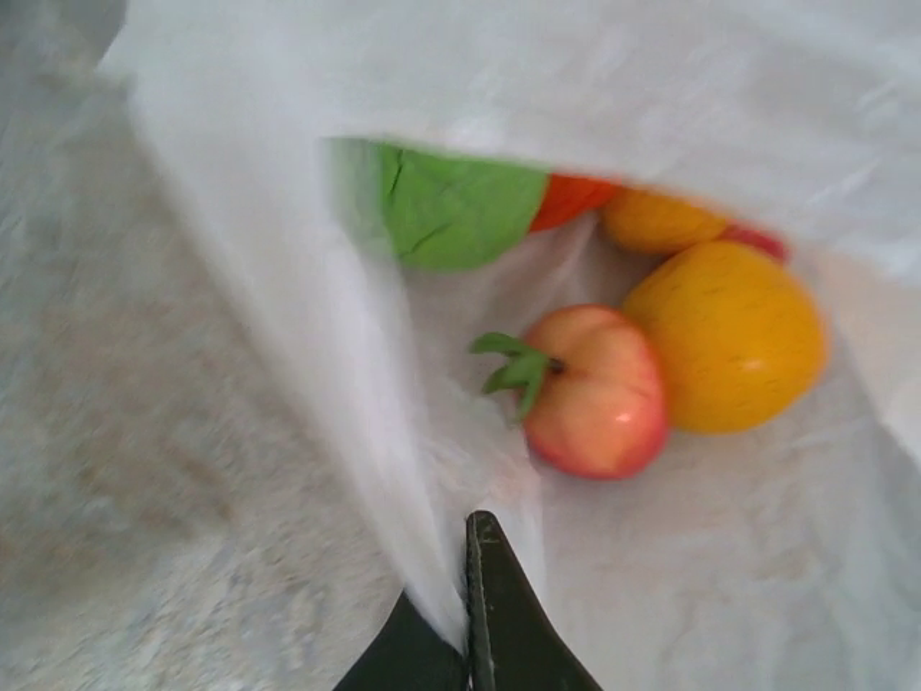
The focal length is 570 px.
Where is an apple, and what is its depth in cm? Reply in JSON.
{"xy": [583, 373], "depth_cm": 19.5}
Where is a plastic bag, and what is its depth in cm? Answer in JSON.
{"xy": [740, 603], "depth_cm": 26.5}
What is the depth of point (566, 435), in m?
0.194
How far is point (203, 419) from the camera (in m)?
0.155
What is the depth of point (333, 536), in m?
0.168
